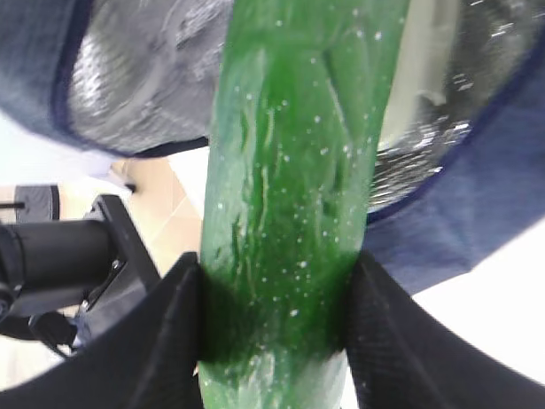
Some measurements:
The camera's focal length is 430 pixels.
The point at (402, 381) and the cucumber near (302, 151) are 5 cm apart.
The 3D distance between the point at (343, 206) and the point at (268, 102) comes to 3 cm.
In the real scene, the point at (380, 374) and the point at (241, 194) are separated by 4 cm, point to point.
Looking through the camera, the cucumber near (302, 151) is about 9 cm away.
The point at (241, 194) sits 9 cm from the camera.
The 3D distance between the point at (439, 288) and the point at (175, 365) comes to 25 cm.
